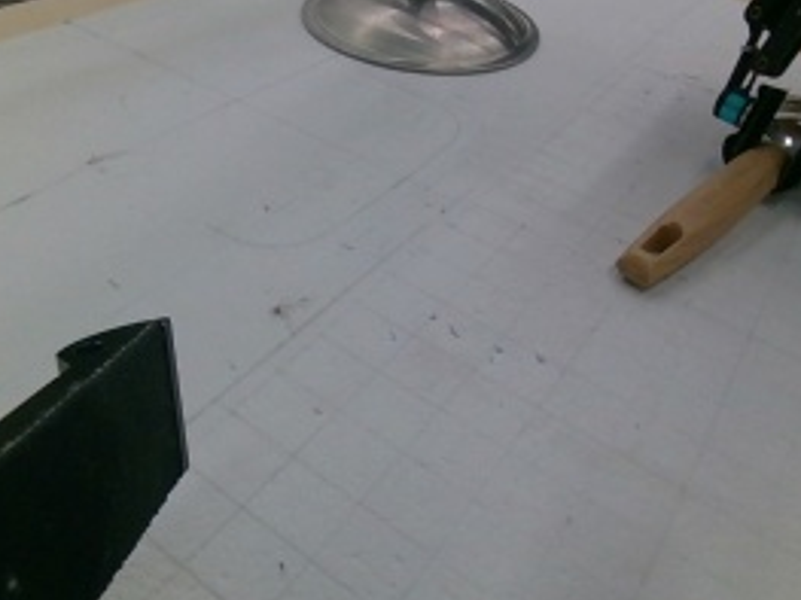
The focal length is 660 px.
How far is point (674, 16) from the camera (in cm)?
49.0
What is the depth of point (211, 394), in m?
0.195
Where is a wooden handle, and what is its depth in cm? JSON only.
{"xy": [705, 214], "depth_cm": 26.8}
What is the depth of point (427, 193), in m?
0.284
